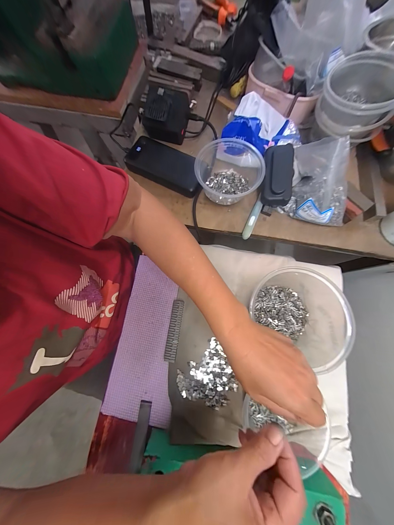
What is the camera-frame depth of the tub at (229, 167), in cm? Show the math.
Edges: (194, 171), (265, 171)
Actual size across the line of sight ≈ 13.1 cm
Apparent size = 265 - 194 = 71 px
Focal length ≈ 170 px
Depth = focal length · actual size / apparent size = 170 · 13.1 / 71 = 31.4 cm
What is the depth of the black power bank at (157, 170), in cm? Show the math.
Edges: (128, 151), (198, 183)
Actual size across the line of sight ≈ 15.2 cm
Apparent size = √((198 - 128)² + (183 - 151)²) = 77 px
Depth = focal length · actual size / apparent size = 170 · 15.2 / 77 = 33.6 cm
